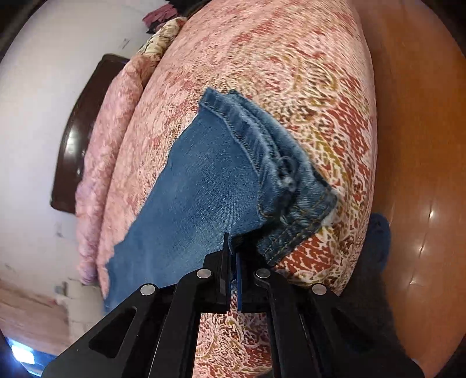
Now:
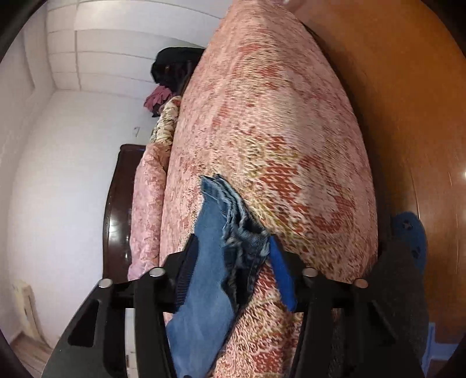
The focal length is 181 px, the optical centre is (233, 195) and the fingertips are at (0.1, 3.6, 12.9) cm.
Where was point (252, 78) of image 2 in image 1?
[325, 12]
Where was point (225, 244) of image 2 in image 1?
[280, 184]
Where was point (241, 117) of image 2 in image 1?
[301, 38]
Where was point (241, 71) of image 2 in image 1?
[308, 2]
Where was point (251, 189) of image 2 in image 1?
[308, 120]
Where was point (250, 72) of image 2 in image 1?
[320, 7]
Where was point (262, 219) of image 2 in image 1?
[324, 167]
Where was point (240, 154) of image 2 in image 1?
[294, 74]
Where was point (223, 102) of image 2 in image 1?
[266, 21]
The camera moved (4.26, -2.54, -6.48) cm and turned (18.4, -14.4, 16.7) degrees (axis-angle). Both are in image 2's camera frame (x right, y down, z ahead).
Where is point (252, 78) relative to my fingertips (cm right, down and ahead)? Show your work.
Match in image 1: (325, 12)
Lens distortion: too large to triangulate
Depth ≈ 19.1 cm
Right of the camera ≈ 2.4 cm
Down from the camera ≈ -14.8 cm
From the fingertips = (right, down, depth) − fingertips = (2.4, -14.8, 19.1) − (0.1, 3.6, 12.9) = (2.3, -18.4, 6.2) cm
Would closing now pinch that exact spot? no
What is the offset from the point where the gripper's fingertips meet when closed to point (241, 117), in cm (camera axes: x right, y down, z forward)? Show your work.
Match in image 1: (301, 38)
Lens distortion: noticeable, but triangulation still works here
Without the rotation = (301, 38) rotated by (-18.4, 14.4, -16.7) degrees = (301, 94)
Parallax in x = 301 − 241 = 60 px
Pixels from centre = 301 − 233 = 68 px
Depth = (focal length × move right − pixels from centre × move ahead) / parallax = (181 × 4.26 − 68 × (-6.48)) / 60 = (771.06 − (-440.64)) / 60 = 1211.7 / 60 = 20.2 cm
Right of the camera ≈ 0.9 cm
Down from the camera ≈ -9.4 cm
From the fingertips = (right, down, depth) − fingertips = (0.9, -9.4, 20.2) − (0.1, 3.6, 12.9) = (0.8, -13.0, 7.3) cm
Would closing now pinch that exact spot? no
